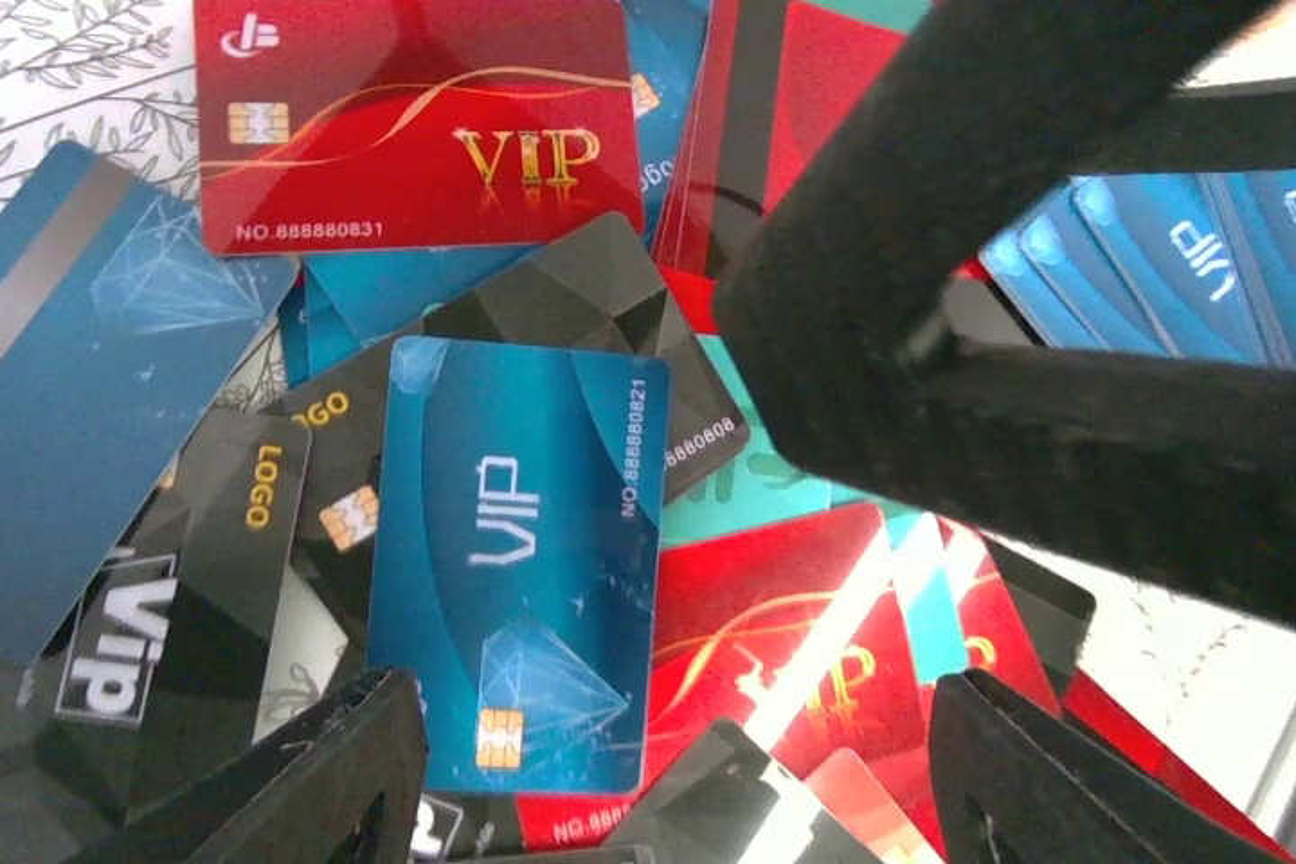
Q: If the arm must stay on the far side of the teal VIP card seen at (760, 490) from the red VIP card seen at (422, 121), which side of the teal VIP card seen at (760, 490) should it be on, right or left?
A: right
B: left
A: A
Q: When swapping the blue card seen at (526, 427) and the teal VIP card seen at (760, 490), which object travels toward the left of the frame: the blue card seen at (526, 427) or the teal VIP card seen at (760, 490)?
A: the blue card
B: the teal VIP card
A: B
